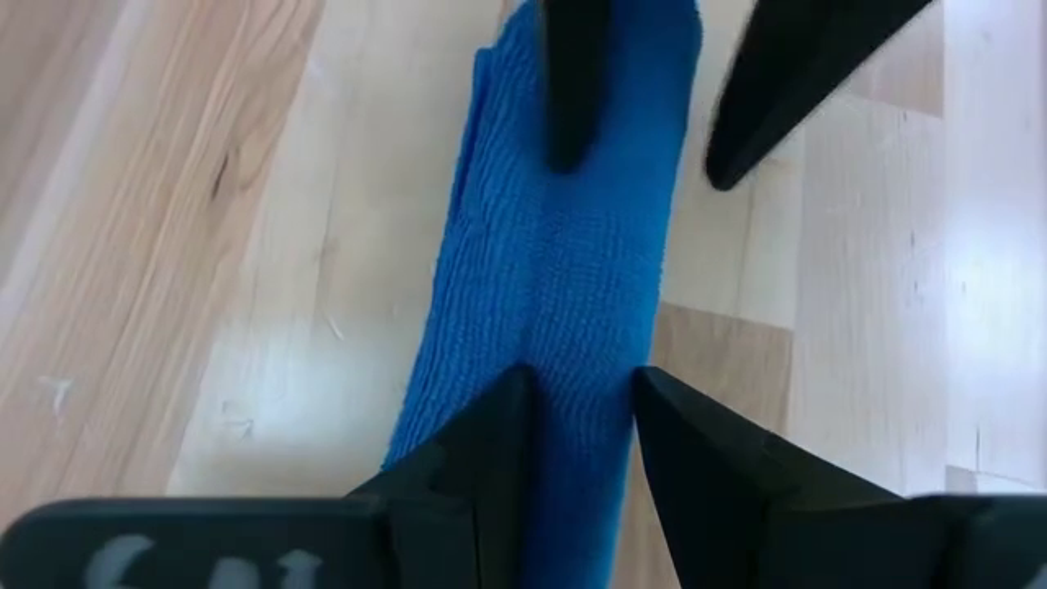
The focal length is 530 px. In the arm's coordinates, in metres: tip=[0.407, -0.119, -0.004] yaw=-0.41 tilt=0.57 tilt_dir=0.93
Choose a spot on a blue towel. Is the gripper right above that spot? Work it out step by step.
Blue towel: at (553, 238)
Where the gripper would land: (577, 392)
Error right in the picture ≈ -0.007 m
Error up in the picture ≈ 0.029 m
Picture right, in the arm's axes = (cos(yaw), sin(yaw)) = (cos(-0.41), sin(-0.41)) = (0.917, -0.399)
Picture up, in the arm's axes = (-sin(yaw), cos(yaw)) = (0.399, 0.917)
Move = error right * picture right + error up * picture up = -0.007 * (0.917, -0.399) + 0.029 * (0.399, 0.917) = (0.005, 0.029) m
Goal = tip + move = (0.407, -0.119) + (0.005, 0.029) = (0.412, -0.090) m
Length of the move = sqrt(0.005^2 + 0.029^2) = 0.029 m
Lined up (within 0.02 m)? 0.029 >= 0.02, so no
